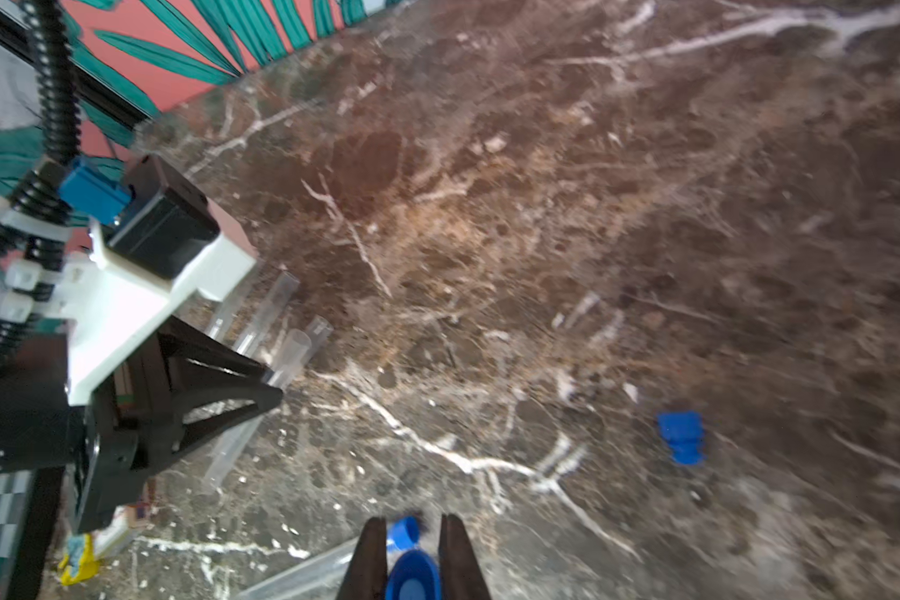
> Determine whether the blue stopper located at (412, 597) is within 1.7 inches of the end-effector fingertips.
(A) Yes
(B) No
(A) Yes
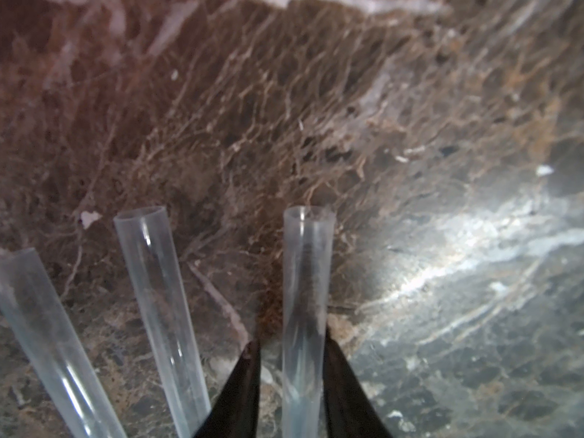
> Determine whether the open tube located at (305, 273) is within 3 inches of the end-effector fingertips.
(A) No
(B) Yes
(B) Yes
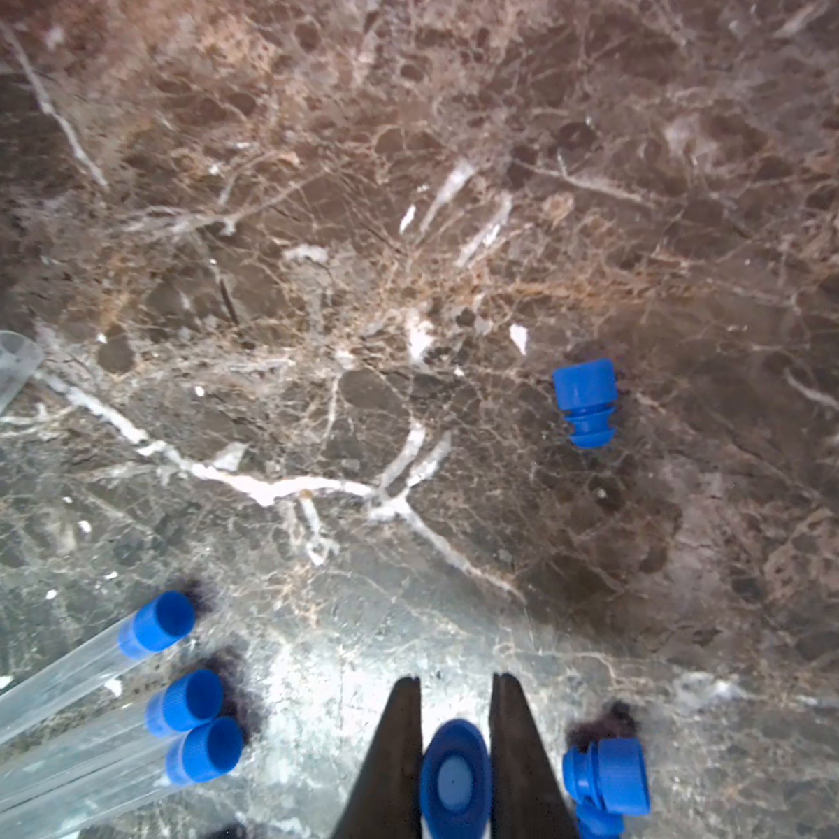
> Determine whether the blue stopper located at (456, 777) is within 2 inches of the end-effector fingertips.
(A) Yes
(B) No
(A) Yes
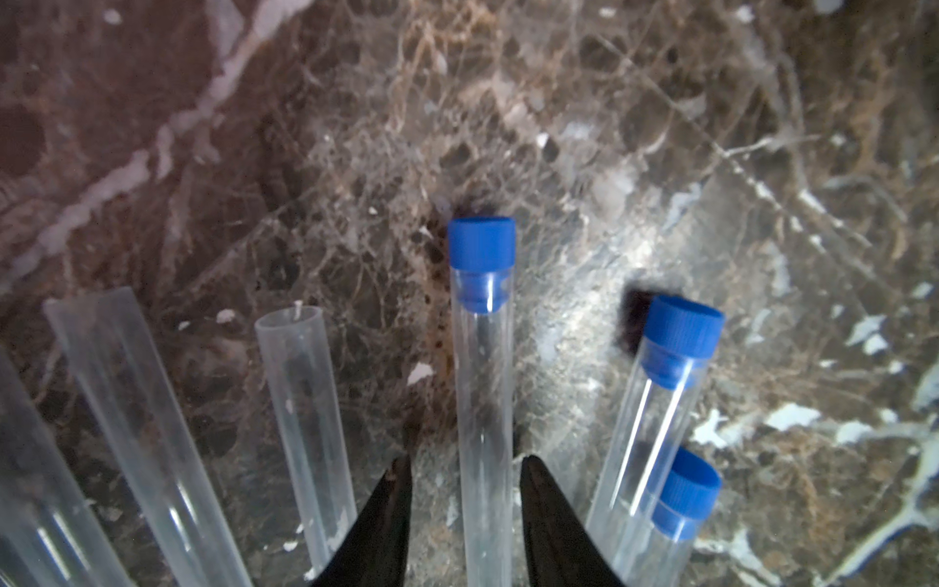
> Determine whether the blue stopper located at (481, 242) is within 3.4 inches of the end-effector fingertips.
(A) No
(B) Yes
(B) Yes
